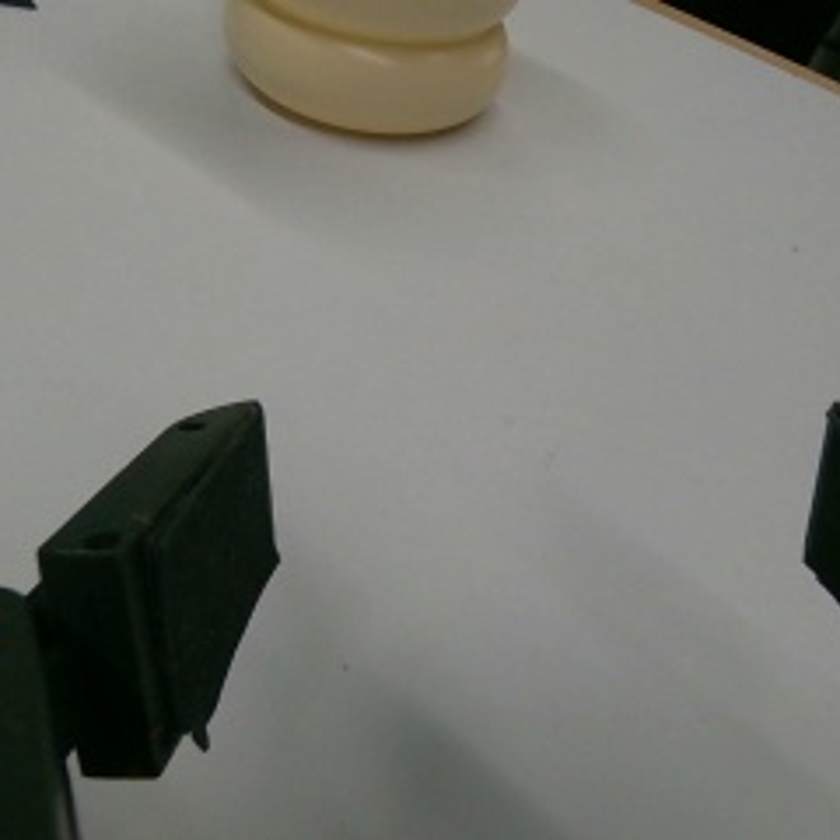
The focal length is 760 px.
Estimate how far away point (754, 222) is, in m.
0.281
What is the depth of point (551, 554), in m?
0.165
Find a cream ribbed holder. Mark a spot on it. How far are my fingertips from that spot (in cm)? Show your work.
Where the fingertips would meet: at (535, 464), depth ≈ 11.2 cm
Cream ribbed holder: at (379, 64), depth ≈ 24.3 cm
Ahead = object depth − fingertip depth = 24.3 − 11.2 = 13.1 cm
Right of the fingertips ≈ -3.9 cm
Down from the fingertips ≈ -12.0 cm
Total distance = √(ahead² + right² + down²) = √(13.1² + (-3.9)² + (-12.0)²) = 18.2 cm
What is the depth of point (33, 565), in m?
0.141
